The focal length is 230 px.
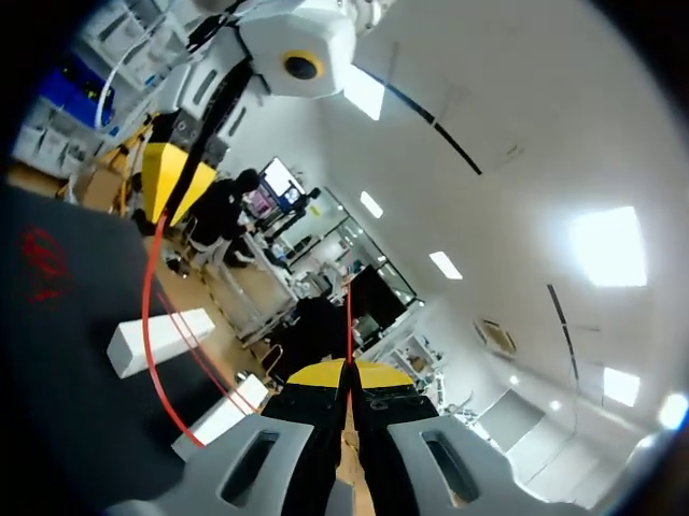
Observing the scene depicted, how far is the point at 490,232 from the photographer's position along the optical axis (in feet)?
6.812

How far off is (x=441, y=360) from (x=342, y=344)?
3.876 metres

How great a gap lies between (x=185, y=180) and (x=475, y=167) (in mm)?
2070

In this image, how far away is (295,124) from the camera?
3065 mm

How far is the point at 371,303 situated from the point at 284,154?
9.892 feet

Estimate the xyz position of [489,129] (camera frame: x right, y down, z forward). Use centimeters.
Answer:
(99.9, -95.9, 119.7)

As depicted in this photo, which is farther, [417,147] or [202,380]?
[417,147]

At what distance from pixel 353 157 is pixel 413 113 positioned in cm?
217.0

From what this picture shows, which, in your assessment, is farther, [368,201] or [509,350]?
[368,201]

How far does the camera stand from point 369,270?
2.295 m

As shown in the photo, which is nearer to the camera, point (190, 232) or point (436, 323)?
point (190, 232)

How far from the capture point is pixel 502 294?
8.418 feet

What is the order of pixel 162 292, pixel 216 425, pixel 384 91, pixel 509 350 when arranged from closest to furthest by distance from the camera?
pixel 216 425 → pixel 162 292 → pixel 384 91 → pixel 509 350

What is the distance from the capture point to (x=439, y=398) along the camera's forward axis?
2.186 meters

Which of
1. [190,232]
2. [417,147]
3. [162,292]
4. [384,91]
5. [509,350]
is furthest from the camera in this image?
[509,350]

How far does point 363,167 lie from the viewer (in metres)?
3.770

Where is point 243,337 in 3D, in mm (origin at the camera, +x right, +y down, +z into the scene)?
(-1028, 718, 1942)

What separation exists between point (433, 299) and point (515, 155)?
13.627 ft

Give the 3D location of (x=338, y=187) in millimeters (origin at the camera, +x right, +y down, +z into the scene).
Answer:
(-288, -1847, 5362)

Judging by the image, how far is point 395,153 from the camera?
260.5 centimetres

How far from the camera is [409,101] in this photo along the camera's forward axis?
63.83 inches

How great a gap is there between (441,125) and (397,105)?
21.94 inches

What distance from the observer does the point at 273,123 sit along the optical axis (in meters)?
2.701
